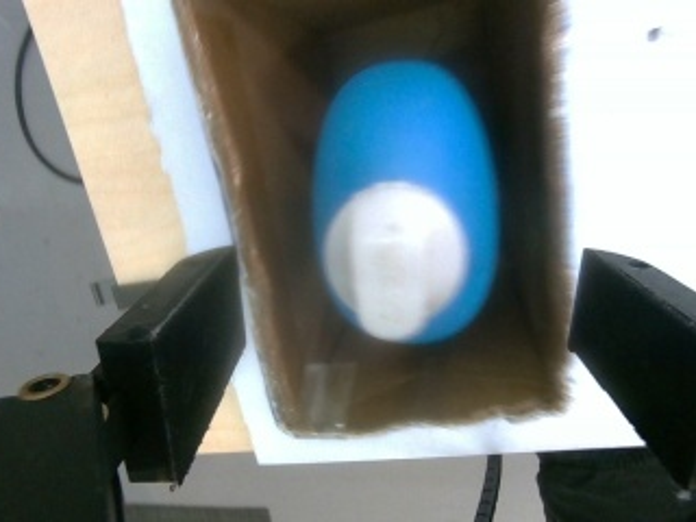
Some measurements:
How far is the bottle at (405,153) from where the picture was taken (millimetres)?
Approx. 136 millimetres
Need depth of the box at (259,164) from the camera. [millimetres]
Approx. 163 millimetres
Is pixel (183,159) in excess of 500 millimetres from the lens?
Nope
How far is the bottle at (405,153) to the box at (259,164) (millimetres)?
Approx. 54 millimetres
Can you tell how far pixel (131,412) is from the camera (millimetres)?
Approx. 71 millimetres
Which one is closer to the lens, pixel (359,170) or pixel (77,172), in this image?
Pixel (359,170)
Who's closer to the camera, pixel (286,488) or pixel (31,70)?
Pixel (31,70)
